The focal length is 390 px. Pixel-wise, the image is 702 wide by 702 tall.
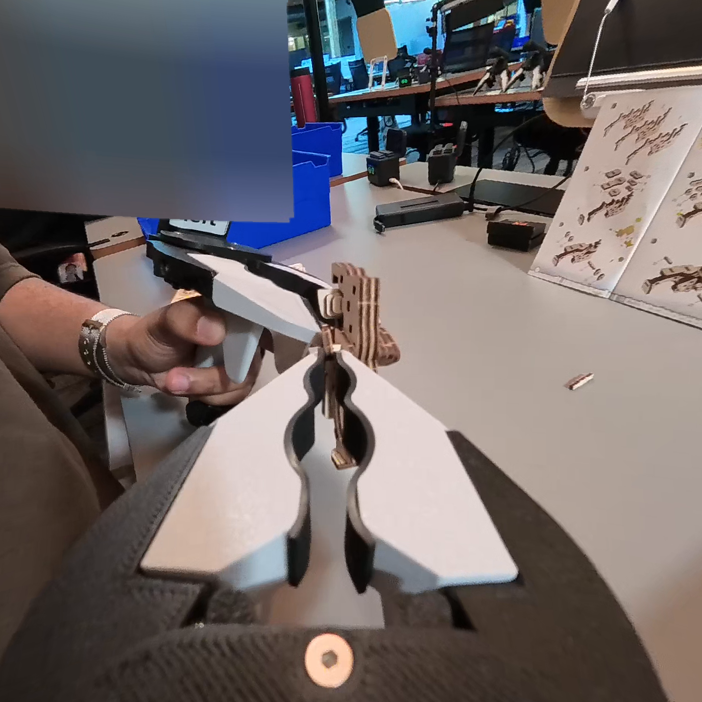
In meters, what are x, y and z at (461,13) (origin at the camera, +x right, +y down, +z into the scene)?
(0.490, -1.498, 1.965)

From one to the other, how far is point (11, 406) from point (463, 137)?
805mm

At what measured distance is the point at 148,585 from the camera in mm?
57

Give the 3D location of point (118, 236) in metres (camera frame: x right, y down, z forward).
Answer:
(-0.473, -0.225, 0.803)

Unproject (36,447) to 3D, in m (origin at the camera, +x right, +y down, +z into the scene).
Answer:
(-0.161, 0.050, 0.189)

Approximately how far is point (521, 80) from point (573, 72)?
1847 millimetres

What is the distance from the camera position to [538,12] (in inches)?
149.62

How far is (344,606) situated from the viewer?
0.181m

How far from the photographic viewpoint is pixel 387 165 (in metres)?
0.835

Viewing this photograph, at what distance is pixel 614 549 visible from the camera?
190mm

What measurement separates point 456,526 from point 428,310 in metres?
0.353

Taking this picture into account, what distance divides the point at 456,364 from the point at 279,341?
160mm

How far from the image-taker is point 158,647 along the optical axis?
0.046 m

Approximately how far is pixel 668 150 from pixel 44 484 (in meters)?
0.499

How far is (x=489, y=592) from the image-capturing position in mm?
59

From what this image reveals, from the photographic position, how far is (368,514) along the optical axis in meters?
0.071

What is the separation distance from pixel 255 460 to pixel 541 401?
252 millimetres

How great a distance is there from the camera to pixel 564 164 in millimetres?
2505
